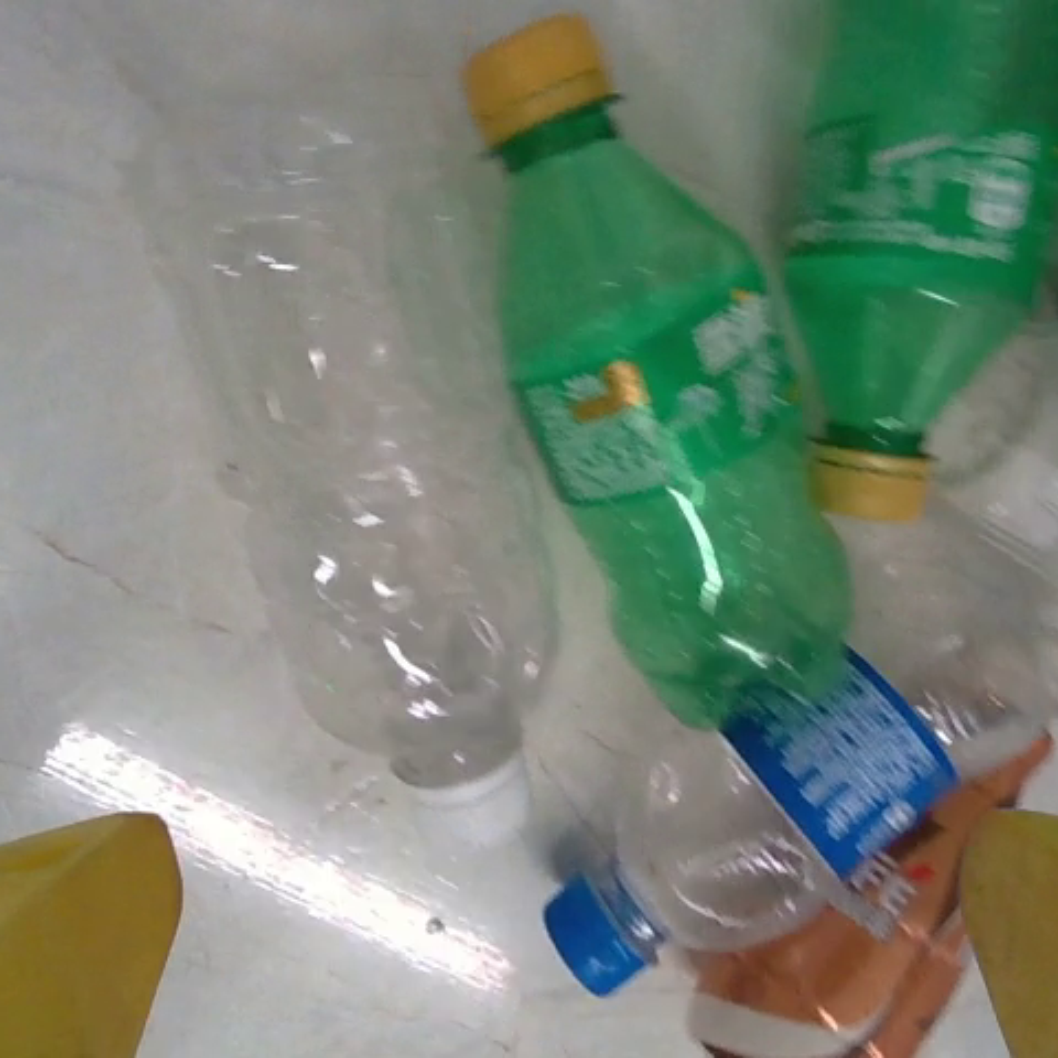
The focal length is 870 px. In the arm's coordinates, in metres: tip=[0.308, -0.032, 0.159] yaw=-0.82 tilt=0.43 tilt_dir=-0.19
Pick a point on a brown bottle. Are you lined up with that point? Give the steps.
Brown bottle: at (860, 951)
Spot straight below the gripper: (413, 623)
Error right in the image ≈ 0.118 m
Error up in the image ≈ -0.109 m
Image right, in the arm's axes = (cos(yaw), sin(yaw)) = (cos(-0.82), sin(-0.82)) = (0.682, -0.731)
Image up, in the arm's axes = (-sin(yaw), cos(yaw)) = (0.731, 0.682)
Move = error right · image right + error up · image up = 0.118 · (0.682, -0.731) + (-0.109) · (0.731, 0.682) = (0.001, -0.161) m
New position = tip + move = (0.308, -0.032) + (0.001, -0.161) = (0.309, -0.193) m
Length of the move = √(0.001² + (-0.161)²) = 0.161 m
Lined up (within 0.02 m)? 0.161 ≥ 0.02, so no
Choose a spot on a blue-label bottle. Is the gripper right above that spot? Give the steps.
Blue-label bottle: at (816, 772)
Spot straight below the gripper: (413, 623)
Error right in the image ≈ 0.101 m
Error up in the image ≈ -0.052 m
Image right, in the arm's axes = (cos(yaw), sin(yaw)) = (cos(-0.82), sin(-0.82)) = (0.682, -0.731)
Image up, in the arm's axes = (-sin(yaw), cos(yaw)) = (0.731, 0.682)
Move = error right · image right + error up · image up = 0.101 · (0.682, -0.731) + (-0.052) · (0.731, 0.682) = (0.031, -0.109) m
New position = tip + move = (0.308, -0.032) + (0.031, -0.109) = (0.339, -0.141) m
Length of the move = √(0.031² + (-0.109)²) = 0.113 m
Lined up (within 0.02 m)? 0.113 ≥ 0.02, so no
